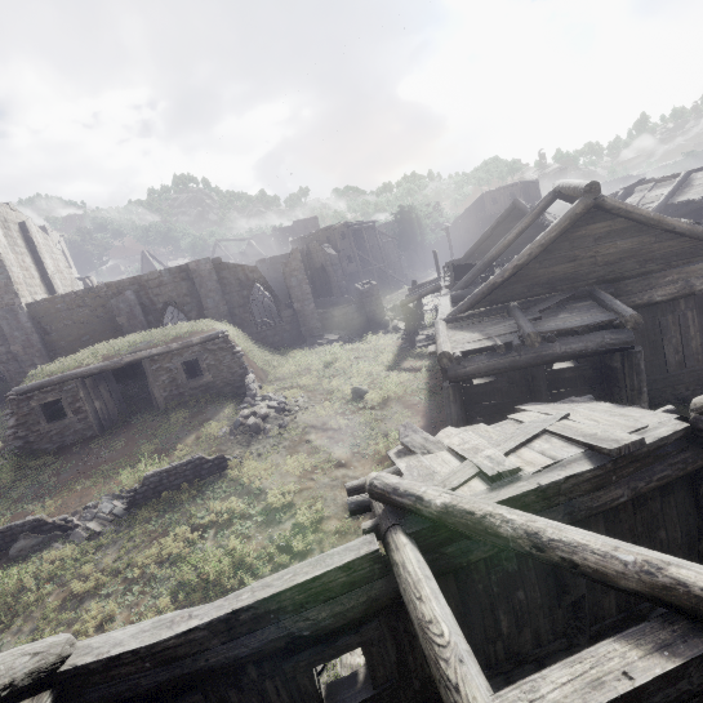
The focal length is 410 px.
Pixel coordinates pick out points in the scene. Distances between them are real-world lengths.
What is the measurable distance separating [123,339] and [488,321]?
1616cm

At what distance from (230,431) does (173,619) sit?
10629mm

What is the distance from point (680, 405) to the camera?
11134 millimetres

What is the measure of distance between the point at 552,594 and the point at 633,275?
9.29m

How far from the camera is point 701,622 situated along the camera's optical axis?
314 cm

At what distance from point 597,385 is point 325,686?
10522 millimetres

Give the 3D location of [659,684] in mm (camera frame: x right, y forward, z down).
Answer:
(2324, 2918, 2508)

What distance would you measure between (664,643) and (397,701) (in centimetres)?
426

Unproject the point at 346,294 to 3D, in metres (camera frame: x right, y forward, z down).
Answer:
(-0.37, 35.35, -4.80)

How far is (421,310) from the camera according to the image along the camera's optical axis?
28872 mm

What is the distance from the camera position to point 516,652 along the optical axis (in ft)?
19.8

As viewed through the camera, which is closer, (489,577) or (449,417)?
(489,577)

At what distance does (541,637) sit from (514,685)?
12.3 ft

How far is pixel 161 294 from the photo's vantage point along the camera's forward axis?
25.5 metres

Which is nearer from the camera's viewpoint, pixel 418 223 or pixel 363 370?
pixel 363 370

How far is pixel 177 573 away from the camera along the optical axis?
33.8ft

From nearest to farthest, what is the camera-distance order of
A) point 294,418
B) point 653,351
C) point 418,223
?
point 653,351
point 294,418
point 418,223

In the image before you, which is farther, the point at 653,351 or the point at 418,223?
the point at 418,223

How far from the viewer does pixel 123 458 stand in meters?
15.8

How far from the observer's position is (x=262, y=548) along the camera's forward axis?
1058 centimetres

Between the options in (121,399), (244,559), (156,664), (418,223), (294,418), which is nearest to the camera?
(156,664)

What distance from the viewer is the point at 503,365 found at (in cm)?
1030

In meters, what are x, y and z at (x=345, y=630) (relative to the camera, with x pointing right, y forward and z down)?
(-0.08, 5.33, 3.66)
